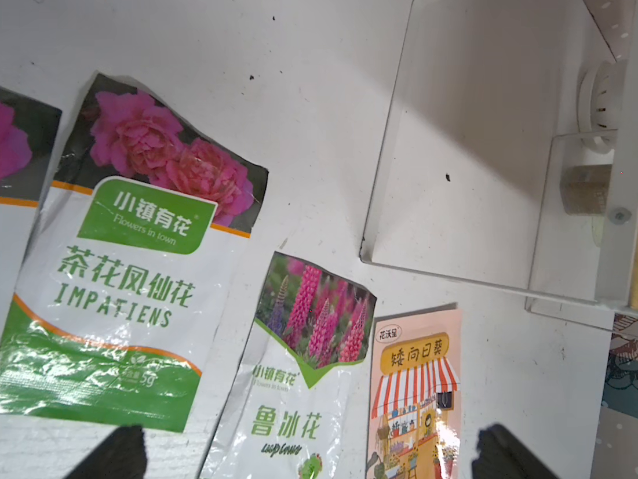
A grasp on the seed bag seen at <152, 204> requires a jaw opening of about 0.10 metres.
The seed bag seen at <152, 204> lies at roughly 0.20 metres from the camera.
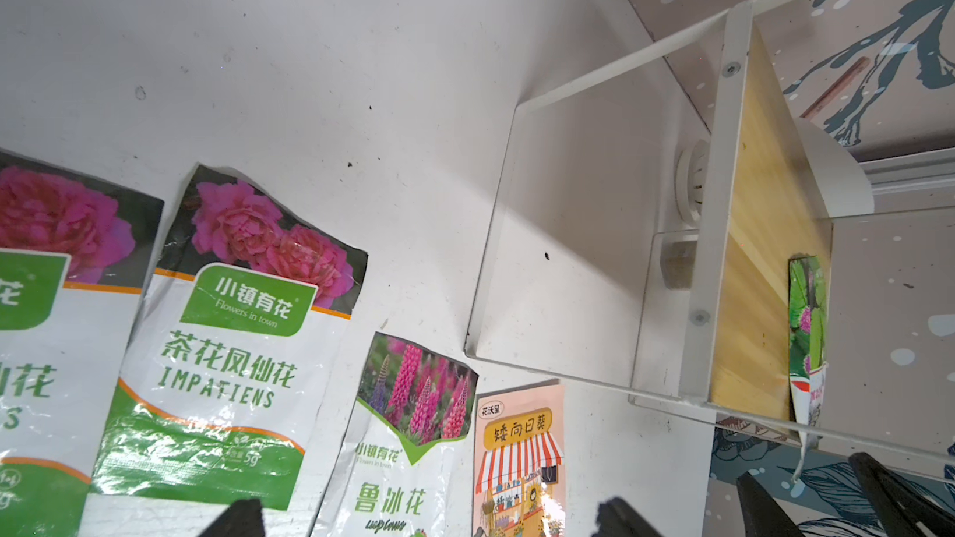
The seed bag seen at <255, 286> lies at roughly 0.21 metres from the camera.
